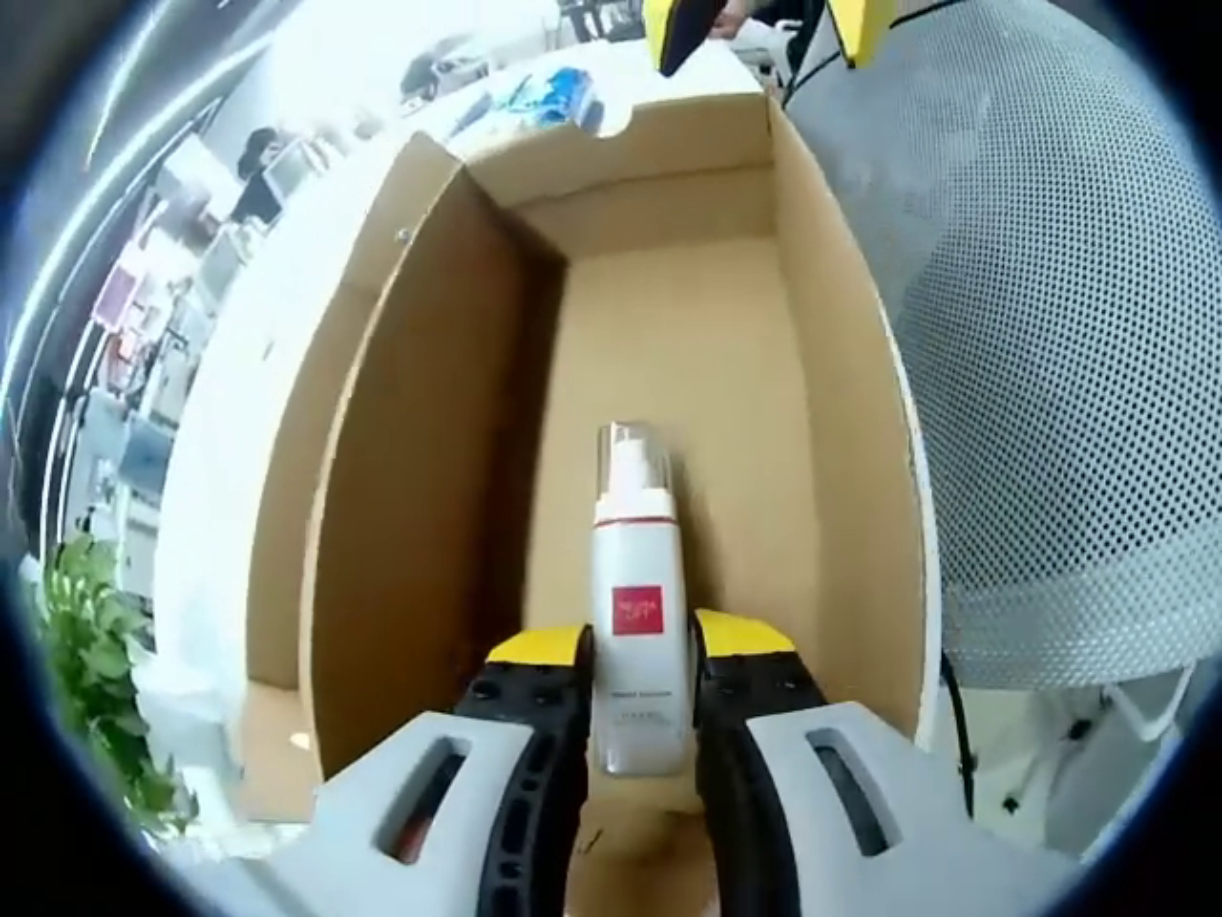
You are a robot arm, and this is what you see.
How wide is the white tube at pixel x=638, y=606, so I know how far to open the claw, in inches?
About 1.0 in.
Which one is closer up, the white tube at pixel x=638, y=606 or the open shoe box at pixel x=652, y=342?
The white tube.
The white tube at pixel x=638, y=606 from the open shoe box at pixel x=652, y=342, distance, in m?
About 0.127 m.
